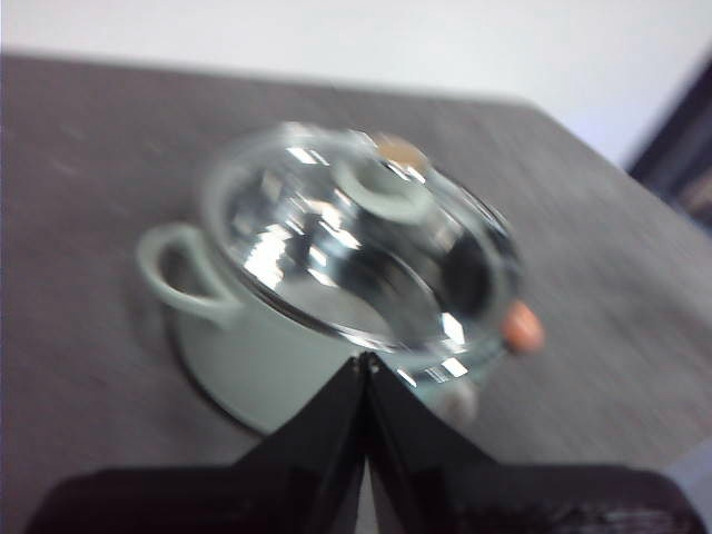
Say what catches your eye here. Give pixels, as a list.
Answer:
- lid (356,250)
- egg (522,327)

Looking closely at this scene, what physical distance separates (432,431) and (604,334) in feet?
1.89

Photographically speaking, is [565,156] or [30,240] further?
[565,156]

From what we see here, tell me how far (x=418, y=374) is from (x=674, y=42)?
1395 millimetres

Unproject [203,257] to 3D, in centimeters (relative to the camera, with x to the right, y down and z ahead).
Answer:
(-9.6, -0.6, 30.1)

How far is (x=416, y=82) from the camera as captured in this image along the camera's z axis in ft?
3.21

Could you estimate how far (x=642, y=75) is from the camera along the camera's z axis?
130.9 cm

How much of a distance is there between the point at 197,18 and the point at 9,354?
538mm

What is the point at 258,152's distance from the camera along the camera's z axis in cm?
37.0

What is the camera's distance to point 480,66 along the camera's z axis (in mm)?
1025

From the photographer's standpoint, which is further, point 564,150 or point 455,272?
point 564,150

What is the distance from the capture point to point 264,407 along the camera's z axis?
31.8cm

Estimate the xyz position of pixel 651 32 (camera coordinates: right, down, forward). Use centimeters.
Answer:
(68.4, -56.1, 120.8)

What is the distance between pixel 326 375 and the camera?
11.25 inches

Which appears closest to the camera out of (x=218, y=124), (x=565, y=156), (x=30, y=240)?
(x=30, y=240)

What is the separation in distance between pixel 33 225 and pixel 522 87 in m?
1.01

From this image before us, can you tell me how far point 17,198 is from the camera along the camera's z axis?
44.8 centimetres

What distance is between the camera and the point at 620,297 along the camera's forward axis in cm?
66.8
